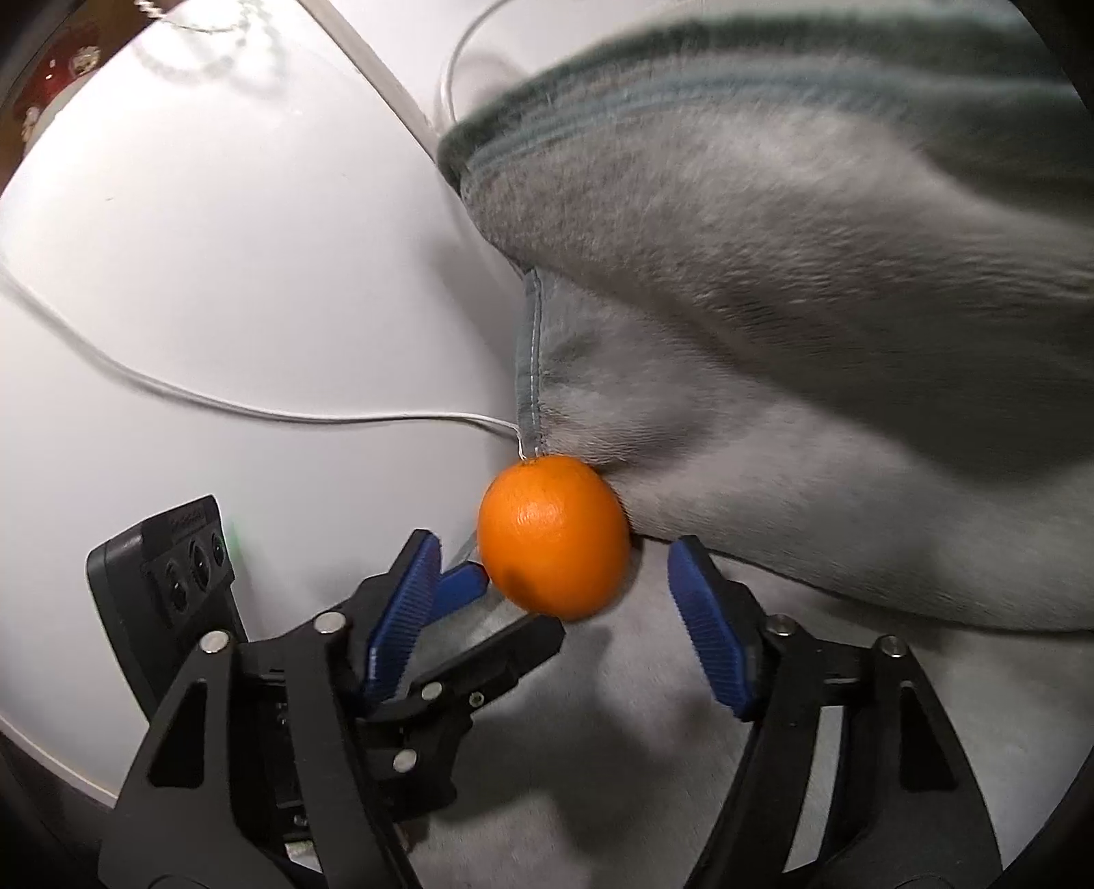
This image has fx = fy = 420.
What depth does the camera see the grey blanket roll at?
75 millimetres
Does the large orange fruit stretch wider than 35 millimetres? (yes/no)
Yes
